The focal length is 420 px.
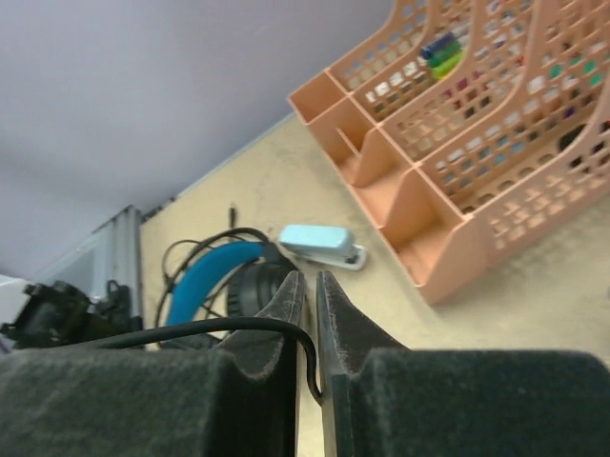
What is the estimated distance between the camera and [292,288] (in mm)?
122

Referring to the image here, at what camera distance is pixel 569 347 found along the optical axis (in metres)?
0.32

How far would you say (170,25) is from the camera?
2.011 ft

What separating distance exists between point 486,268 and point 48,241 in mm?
769

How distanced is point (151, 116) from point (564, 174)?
60.6cm

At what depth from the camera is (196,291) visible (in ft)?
1.75

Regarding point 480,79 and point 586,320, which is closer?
point 586,320

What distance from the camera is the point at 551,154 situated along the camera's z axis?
1.360ft

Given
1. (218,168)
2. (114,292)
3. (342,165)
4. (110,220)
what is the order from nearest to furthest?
(342,165), (114,292), (218,168), (110,220)

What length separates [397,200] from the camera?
1.324 feet

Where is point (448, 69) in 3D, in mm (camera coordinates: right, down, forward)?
(167, -185, 479)

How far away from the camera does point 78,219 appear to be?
776mm

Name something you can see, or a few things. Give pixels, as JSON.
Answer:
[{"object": "thin black cable", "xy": [189, 330]}]

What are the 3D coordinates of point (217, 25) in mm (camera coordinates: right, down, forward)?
(-132, -309, 632)

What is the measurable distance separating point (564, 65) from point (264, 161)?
1.393 feet

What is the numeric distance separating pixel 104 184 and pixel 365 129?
0.49 m

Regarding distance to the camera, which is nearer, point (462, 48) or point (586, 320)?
point (586, 320)

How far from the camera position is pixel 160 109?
2.257 ft
